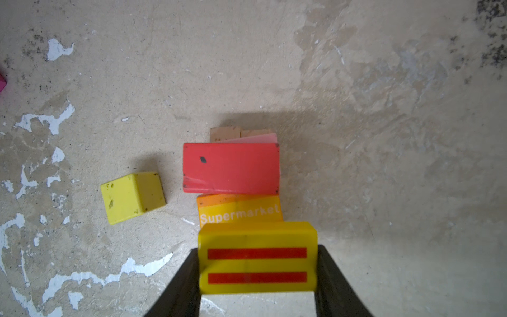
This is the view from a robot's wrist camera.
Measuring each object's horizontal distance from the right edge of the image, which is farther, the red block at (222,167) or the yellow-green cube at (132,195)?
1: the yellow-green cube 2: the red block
1
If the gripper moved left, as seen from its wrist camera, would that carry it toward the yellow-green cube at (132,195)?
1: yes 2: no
1
